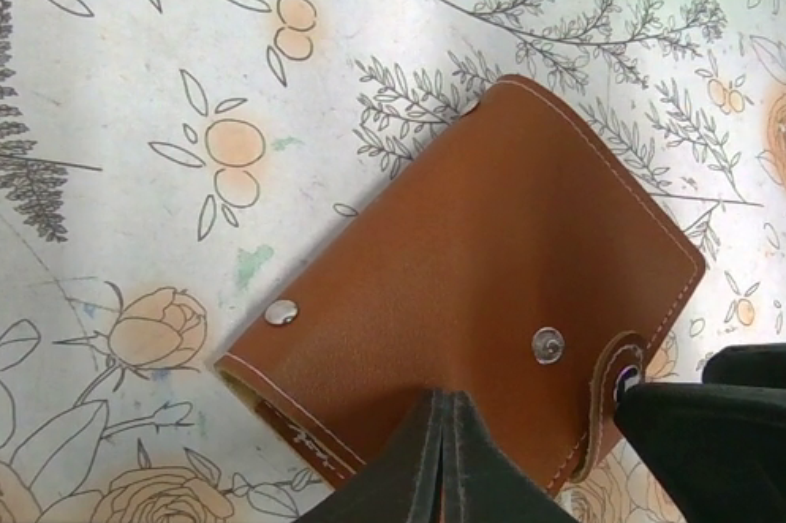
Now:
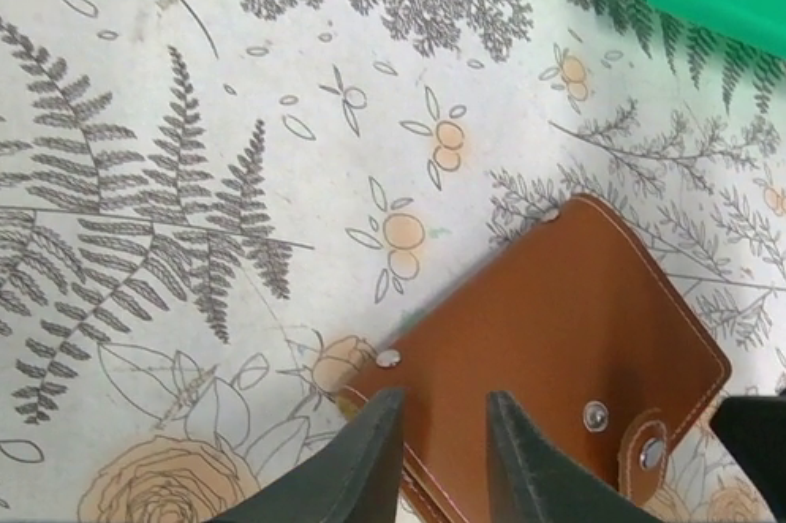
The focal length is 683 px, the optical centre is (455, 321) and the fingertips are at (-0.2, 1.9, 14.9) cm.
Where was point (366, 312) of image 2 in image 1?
[185, 254]
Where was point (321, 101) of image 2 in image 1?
out of view
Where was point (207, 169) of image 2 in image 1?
out of view
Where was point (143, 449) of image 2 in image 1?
out of view
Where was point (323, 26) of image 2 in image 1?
out of view
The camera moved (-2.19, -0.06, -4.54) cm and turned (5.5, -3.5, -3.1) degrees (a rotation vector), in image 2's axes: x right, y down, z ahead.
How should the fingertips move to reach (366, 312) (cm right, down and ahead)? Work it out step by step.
In image 1: (185, 254)
Lens distortion: small
Without the rotation = (185, 254) rotated by (-5.5, 3.5, 3.1) degrees = (236, 308)
Parallax in x = 236 − 366 = -130 px
Pixels from centre = 236 − 455 = -219 px
Depth = (focal length × move right − pixels from centre × move ahead) ÷ parallax = (683 × (-2.19) − (-219) × (-4.54)) ÷ (-130) = (-1495.77 − 994.26) ÷ (-130) = -2490.03 ÷ (-130) = 19.2 cm
Right of the camera = (x − centre x) × depth ÷ focal length = (366 − 455) × 19.2 ÷ 683 = -2.5 cm
Down from the camera = (y − centre y) × depth ÷ focal length = (312 − 321) × 19.2 ÷ 683 = -0.3 cm
From the fingertips = (right, down, depth) − fingertips = (-2.5, -0.3, 19.2) − (-0.2, 1.9, 14.9) = (-2.3, -2.2, 4.3) cm
Would closing now pinch that exact spot? no
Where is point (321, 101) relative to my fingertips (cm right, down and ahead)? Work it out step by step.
In image 1: out of view, so can't triangulate
Depth by eye ≈ 19.4 cm
Right of the camera = (x − centre x) × depth ÷ focal length = (321 − 455) × 19.4 ÷ 683 = -3.8 cm
Down from the camera = (y − centre y) × depth ÷ focal length = (101 − 321) × 19.4 ÷ 683 = -6.2 cm
From the fingertips = (right, down, depth) − fingertips = (-3.8, -6.2, 19.4) − (-0.2, 1.9, 14.9) = (-3.6, -8.1, 4.5) cm
Would closing now pinch that exact spot? no
